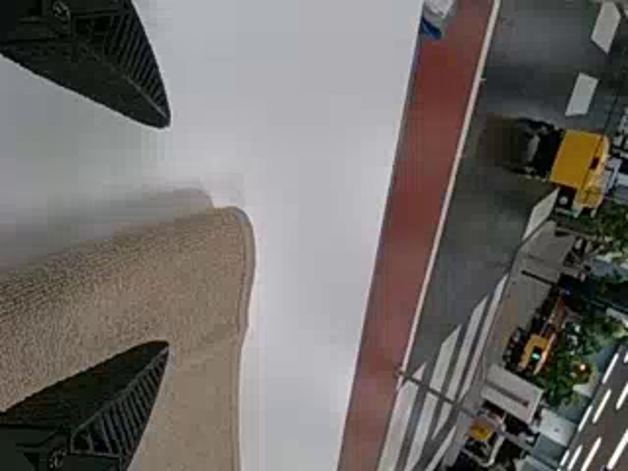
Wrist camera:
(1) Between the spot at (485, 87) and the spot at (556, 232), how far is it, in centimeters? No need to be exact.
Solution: Around 657cm
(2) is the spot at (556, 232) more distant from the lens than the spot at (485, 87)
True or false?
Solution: True
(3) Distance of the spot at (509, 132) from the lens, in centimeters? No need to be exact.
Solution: Around 379cm
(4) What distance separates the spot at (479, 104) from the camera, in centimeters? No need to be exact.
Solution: Around 297cm
